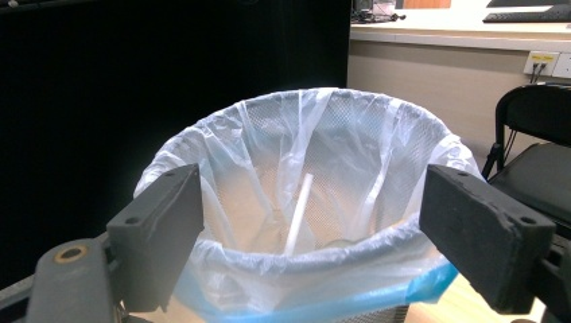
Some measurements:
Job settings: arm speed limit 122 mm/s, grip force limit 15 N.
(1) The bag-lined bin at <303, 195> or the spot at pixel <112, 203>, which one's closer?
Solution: I'd say the bag-lined bin at <303, 195>.
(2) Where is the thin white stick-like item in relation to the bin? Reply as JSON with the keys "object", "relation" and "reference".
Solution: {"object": "thin white stick-like item", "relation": "in", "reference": "bin"}
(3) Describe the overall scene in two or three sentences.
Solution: A mesh bin lined with a translucent plastic bag stands between two dark gripper fingers, with a thin white stick-like item inside it. Behind it are a large black surface on the left and, on the right, a black chair in front of a light-coloured counter and a beige wall.
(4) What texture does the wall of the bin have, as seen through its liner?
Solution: A fine mesh
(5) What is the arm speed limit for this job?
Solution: 122 mm/s
